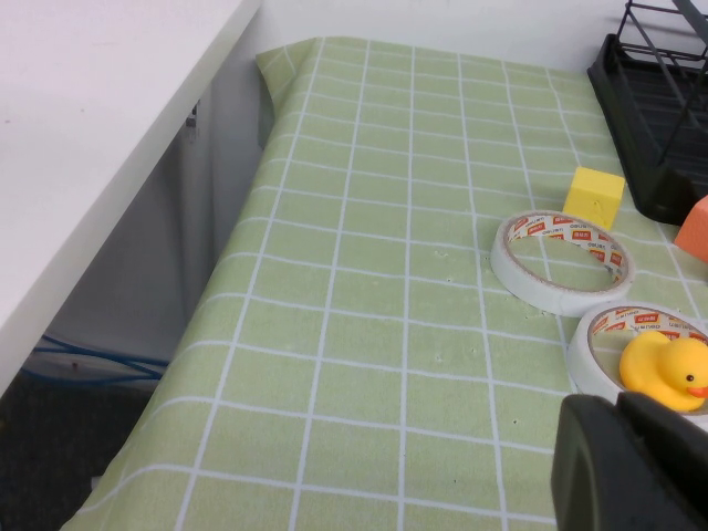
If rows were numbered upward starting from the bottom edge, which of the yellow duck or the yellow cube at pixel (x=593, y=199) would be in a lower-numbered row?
The yellow duck.
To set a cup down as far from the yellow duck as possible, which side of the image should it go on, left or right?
Left.
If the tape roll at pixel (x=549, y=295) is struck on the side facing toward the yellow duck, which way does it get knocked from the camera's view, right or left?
Left.
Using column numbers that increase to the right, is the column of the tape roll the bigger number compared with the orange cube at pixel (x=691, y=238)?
No.
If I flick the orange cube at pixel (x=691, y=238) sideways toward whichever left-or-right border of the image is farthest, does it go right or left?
Left.
